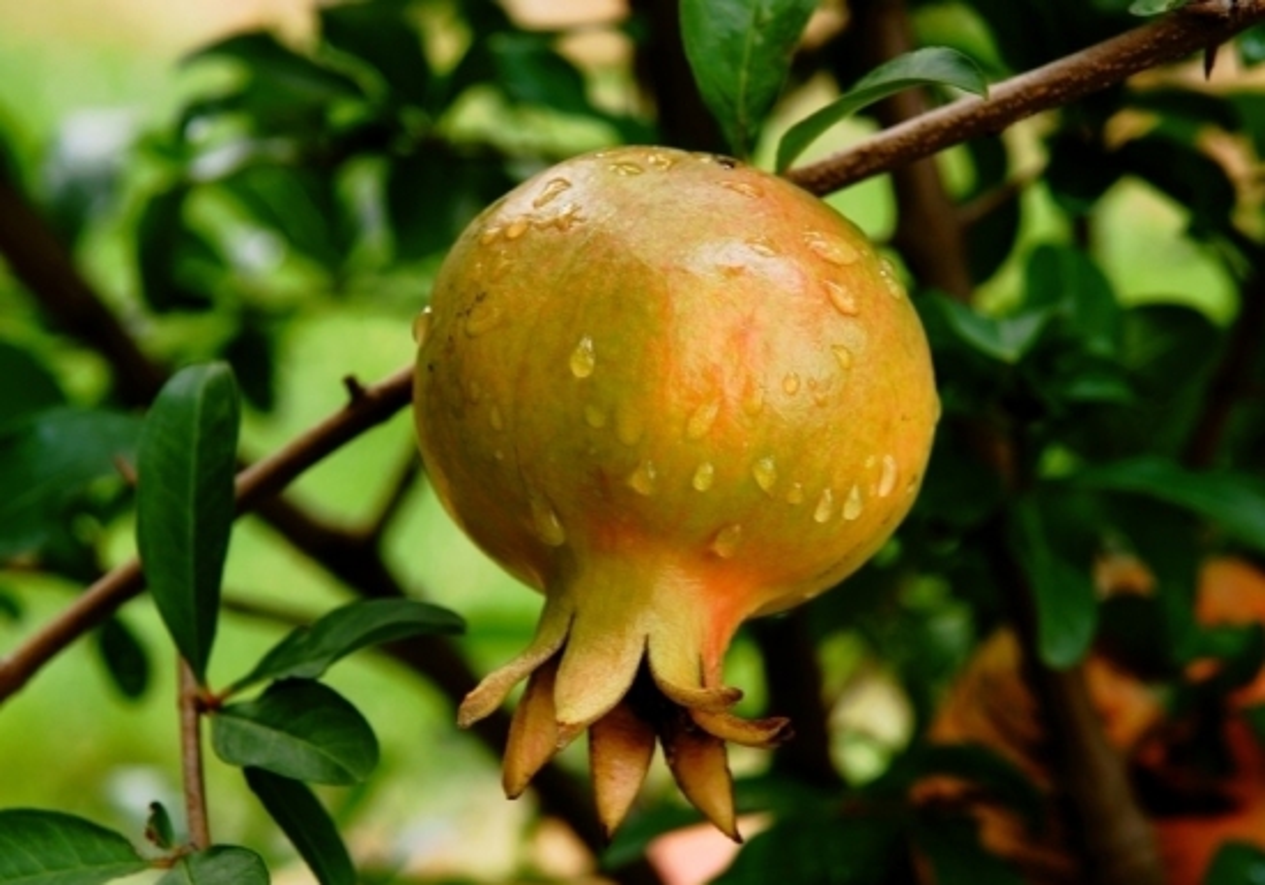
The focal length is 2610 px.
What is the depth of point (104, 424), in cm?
46.2
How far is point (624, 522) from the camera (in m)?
0.33
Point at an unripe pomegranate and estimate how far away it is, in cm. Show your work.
Pixel: (665, 437)
Endpoints: (610, 824), (700, 155)
Apparent span = sqrt((700 - 610)^2 + (824 - 155)^2) = 675 px
Actual span: about 8.5 cm
Distance = focal length * actual span / apparent span = 2610 * 8.5 / 675 = 32.9 cm
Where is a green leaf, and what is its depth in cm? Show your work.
Pixel: (187, 502)
Endpoints: (194, 366), (198, 679)
Apparent span = sqrt((198 - 194)^2 + (679 - 366)^2) = 313 px
Actual span: about 4.5 cm
Distance = focal length * actual span / apparent span = 2610 * 4.5 / 313 = 37.5 cm
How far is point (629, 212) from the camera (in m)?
0.33
